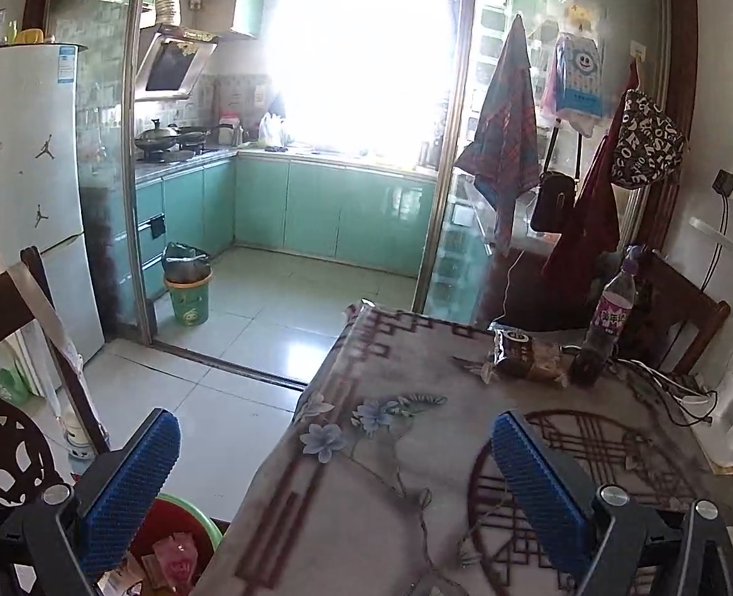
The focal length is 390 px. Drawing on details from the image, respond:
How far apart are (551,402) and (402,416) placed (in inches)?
10.85

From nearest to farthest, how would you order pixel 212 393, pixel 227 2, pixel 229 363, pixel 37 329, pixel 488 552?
pixel 488 552 → pixel 37 329 → pixel 212 393 → pixel 229 363 → pixel 227 2

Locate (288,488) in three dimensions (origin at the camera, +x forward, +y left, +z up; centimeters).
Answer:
(39.6, 8.6, -21.8)

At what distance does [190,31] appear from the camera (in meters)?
1.925

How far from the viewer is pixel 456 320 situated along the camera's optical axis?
4.491ft

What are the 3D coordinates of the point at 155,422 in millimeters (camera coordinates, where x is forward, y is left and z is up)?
(94, 60, -36)

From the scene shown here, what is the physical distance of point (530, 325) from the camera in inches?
48.04

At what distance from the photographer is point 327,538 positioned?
34.7 cm

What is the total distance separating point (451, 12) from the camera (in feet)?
7.541

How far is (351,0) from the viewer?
2.395m

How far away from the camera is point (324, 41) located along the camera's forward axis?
2.594 metres

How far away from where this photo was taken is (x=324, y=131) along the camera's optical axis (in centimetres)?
289.7

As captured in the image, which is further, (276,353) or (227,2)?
(227,2)

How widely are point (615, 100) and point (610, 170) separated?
10.39 inches

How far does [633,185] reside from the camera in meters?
0.843

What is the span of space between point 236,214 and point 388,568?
9.374 feet

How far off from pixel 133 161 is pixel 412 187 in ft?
5.795

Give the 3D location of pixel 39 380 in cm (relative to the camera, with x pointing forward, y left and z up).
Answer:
(47.2, 55.2, -13.9)

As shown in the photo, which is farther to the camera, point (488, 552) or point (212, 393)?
point (212, 393)

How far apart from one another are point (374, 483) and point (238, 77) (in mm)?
3390

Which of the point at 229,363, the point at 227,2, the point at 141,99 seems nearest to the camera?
the point at 229,363

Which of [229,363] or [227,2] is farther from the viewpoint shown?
[227,2]

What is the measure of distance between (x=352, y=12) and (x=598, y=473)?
322.5 cm
